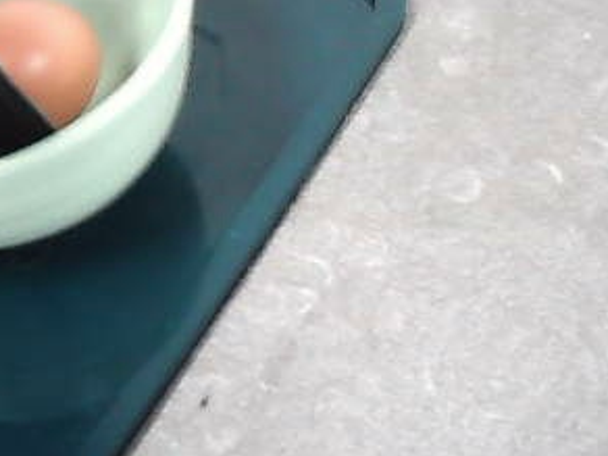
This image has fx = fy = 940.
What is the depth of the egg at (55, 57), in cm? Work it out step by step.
Real size ≈ 3.7 cm
Opposite edges: (2, 0), (90, 94)
Size in pixels = √((90 − 2)² + (94 − 0)²) = 129 px
Distance = focal length × real size / size in pixels = 940 × 3.7 / 129 = 27.0 cm
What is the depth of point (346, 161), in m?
0.322
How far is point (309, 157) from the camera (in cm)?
31.4
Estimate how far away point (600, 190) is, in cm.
31.6
